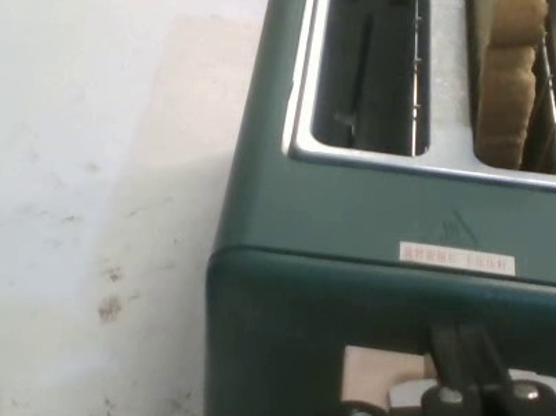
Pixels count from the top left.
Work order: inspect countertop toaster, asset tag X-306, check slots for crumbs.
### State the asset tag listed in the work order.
X-306

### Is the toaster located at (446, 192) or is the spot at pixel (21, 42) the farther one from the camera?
The spot at pixel (21, 42)

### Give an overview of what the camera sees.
A dark green toaster with a silver-coloured top plate fills the right side of the view, with bread in one slot and the other slot looking empty. It is on a pale surface with some dark smudges. Dark gripper parts show at the bottom edge.

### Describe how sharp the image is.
Somewhat soft and grainy.

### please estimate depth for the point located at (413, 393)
6.0 in

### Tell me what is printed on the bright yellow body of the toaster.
The toaster's body is dark green, not bright yellow, and the only printing visible is reddish text on a small pale label.

